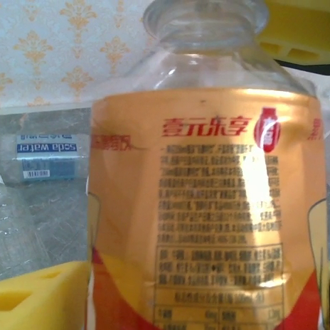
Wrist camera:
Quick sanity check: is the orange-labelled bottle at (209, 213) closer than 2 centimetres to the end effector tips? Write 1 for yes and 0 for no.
0
